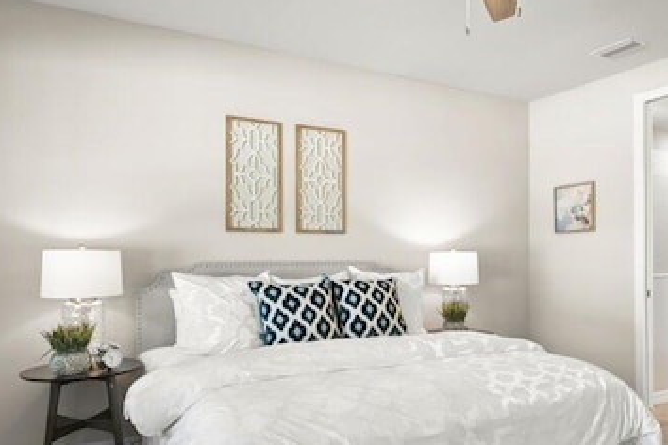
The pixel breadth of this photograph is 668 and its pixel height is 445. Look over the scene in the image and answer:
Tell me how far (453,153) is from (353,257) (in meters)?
1.34

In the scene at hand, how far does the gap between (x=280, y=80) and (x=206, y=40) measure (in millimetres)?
550

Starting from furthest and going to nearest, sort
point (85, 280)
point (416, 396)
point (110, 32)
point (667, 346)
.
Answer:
point (667, 346)
point (110, 32)
point (85, 280)
point (416, 396)

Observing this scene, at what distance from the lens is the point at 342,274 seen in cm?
387

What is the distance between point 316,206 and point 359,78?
3.58 feet

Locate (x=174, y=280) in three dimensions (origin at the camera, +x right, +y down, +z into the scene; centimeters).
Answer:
(-94, 35, 350)

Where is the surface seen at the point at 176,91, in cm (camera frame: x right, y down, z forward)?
(-100, -84, 385)

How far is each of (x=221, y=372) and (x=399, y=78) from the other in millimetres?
3002

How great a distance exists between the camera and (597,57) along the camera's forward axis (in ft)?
13.5

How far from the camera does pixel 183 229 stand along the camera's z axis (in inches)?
151

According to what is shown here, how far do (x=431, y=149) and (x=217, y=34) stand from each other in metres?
1.91

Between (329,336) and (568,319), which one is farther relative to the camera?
(568,319)

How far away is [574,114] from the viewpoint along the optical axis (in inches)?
191

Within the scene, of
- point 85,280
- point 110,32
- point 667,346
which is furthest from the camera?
point 667,346

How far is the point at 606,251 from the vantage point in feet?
14.7

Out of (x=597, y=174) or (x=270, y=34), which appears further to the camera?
(x=597, y=174)

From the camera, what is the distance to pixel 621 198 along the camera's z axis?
14.3ft

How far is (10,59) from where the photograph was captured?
3.44m

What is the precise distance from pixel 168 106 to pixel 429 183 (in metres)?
2.12

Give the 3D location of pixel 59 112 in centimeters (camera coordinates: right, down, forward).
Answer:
(-159, -64, 354)

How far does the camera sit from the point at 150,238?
372 cm

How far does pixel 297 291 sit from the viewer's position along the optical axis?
11.1ft

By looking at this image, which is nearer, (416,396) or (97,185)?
(416,396)
